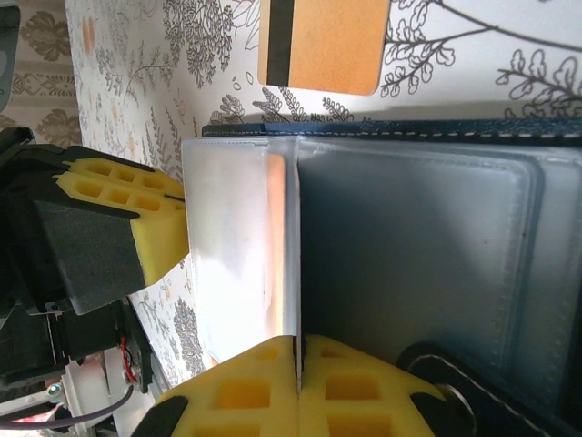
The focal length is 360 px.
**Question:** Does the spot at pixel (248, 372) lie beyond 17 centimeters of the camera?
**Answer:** No

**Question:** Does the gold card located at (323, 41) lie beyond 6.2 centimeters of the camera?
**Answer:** Yes

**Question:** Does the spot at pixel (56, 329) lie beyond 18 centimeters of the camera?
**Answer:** Yes

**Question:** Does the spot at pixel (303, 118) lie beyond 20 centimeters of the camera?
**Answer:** No

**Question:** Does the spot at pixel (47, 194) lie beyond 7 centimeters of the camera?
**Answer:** Yes

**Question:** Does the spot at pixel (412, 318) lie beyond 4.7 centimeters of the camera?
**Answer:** Yes

